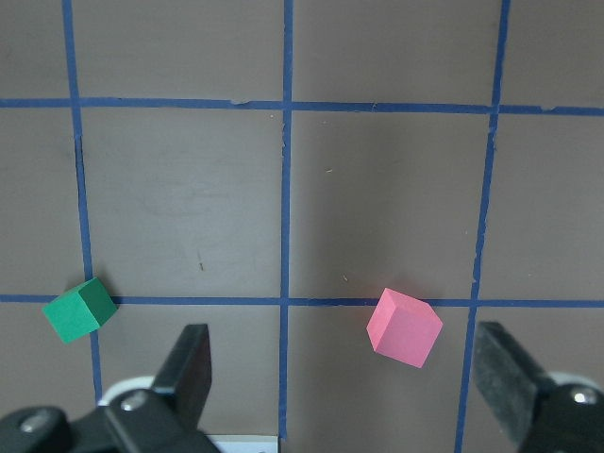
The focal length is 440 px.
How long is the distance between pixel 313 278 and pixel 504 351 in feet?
1.397

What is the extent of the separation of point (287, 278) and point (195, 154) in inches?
7.23

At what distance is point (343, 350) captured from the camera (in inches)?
22.21

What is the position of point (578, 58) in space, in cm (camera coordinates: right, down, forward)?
(30.4, -18.9, 49.8)

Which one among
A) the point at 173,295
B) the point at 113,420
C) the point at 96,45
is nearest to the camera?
the point at 113,420

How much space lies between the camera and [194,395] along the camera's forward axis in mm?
125

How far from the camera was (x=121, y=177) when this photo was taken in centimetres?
51.2

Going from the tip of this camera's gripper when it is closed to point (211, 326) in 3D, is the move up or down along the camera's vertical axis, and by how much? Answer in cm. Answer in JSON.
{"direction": "down", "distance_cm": 8.8}

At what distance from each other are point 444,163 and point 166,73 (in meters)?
0.333

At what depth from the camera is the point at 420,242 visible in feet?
1.762

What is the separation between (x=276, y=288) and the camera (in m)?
0.545

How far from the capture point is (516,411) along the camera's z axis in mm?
114

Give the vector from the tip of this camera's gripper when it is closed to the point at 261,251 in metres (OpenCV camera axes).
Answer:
(-0.069, -0.007, 0.375)

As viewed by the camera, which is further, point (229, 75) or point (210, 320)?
point (210, 320)

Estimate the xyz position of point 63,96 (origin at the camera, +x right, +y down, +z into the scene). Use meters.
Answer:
(-0.275, -0.144, 0.492)

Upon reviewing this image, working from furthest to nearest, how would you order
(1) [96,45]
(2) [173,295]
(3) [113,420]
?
(2) [173,295], (1) [96,45], (3) [113,420]

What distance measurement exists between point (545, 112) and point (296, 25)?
30.1 cm

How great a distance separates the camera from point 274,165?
514 mm

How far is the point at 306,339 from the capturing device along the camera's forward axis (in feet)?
1.836

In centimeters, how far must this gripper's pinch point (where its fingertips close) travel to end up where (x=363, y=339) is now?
42.0

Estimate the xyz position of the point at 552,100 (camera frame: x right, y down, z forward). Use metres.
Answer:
(0.280, -0.143, 0.506)

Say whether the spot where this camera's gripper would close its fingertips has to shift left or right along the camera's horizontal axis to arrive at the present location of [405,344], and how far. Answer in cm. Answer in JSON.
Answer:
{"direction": "right", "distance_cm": 9.4}

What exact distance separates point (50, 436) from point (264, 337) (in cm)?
47.9

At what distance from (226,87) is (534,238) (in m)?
0.408

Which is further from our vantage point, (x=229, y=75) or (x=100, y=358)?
(x=100, y=358)

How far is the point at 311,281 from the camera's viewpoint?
54.4 cm

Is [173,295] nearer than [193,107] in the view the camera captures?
No
